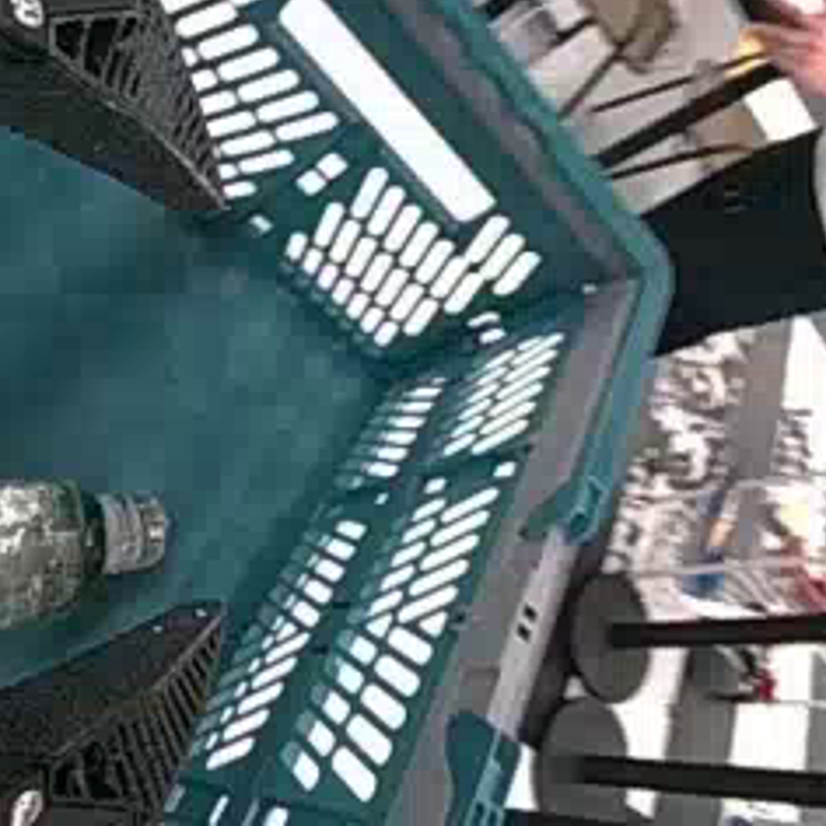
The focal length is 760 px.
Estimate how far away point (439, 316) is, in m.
0.494
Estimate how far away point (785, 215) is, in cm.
131.3
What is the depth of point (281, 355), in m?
0.509
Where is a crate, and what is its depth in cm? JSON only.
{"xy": [341, 362], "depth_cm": 54.1}
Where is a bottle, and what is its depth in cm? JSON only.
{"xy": [5, 547], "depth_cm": 31.3}
